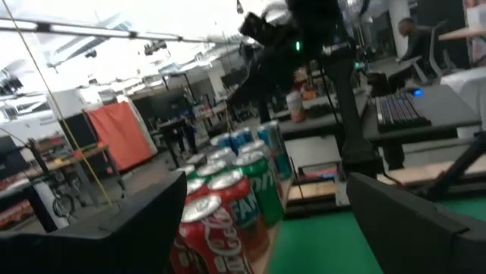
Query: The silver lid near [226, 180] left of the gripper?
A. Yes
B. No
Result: A
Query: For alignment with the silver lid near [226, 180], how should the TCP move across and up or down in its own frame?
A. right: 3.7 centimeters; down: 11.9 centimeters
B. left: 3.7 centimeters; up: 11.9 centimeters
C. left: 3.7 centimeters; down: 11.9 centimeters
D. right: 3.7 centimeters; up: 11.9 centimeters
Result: C
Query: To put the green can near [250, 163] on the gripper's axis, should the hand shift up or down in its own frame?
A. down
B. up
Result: A
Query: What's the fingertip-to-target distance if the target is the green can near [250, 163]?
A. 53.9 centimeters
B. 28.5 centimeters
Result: B
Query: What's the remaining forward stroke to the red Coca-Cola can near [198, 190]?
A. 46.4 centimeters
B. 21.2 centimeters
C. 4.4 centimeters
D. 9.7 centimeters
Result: B
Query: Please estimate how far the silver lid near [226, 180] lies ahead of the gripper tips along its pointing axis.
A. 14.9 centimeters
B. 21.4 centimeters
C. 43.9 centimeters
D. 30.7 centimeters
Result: B
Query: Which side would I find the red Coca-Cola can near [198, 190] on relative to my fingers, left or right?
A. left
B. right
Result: A
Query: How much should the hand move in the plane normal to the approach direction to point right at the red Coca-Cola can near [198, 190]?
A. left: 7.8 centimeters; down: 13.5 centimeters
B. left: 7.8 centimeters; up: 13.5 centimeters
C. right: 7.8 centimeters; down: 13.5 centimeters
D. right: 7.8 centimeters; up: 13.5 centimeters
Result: A
